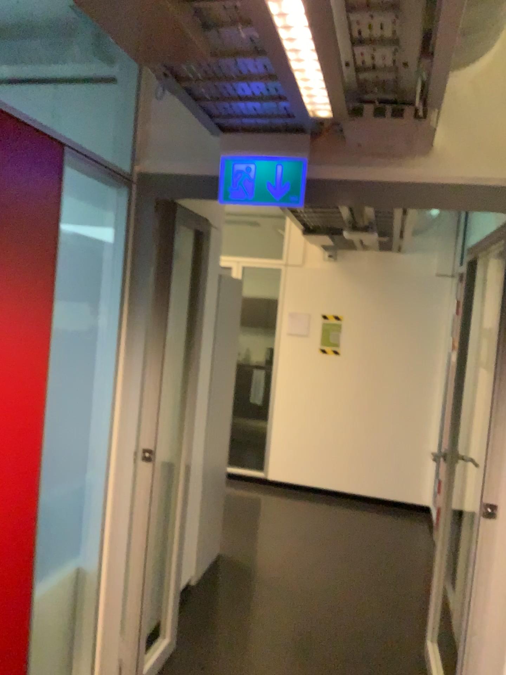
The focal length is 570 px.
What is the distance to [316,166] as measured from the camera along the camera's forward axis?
6.60ft

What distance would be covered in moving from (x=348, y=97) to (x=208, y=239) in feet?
5.38

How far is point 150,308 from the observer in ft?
7.69

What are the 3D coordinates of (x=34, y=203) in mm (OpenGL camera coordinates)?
(-613, 358, -1595)

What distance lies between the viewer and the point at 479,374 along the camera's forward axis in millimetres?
2689

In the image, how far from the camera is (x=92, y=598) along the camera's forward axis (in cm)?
226

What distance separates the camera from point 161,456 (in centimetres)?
260

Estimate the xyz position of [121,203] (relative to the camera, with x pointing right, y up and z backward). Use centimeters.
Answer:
(-51, 49, -219)

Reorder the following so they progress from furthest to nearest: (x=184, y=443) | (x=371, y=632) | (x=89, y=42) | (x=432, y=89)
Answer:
(x=371, y=632)
(x=184, y=443)
(x=89, y=42)
(x=432, y=89)

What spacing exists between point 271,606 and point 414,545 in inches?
61.0

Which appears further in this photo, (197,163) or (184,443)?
(184,443)

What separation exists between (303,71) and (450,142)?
855 mm

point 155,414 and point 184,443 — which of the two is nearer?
point 155,414

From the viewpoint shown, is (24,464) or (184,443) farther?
(184,443)

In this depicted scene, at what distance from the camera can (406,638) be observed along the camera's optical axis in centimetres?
300

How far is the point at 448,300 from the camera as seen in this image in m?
4.78

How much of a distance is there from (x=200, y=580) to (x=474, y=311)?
2.24m

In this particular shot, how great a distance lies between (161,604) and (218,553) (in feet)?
4.02

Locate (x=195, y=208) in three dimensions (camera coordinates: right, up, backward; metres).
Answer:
(-0.29, 0.62, -2.90)

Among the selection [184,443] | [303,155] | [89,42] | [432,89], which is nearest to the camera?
[432,89]

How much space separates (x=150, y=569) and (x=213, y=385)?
1274mm

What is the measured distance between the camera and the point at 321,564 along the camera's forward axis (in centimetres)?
383

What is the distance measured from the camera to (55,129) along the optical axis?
88.5 inches
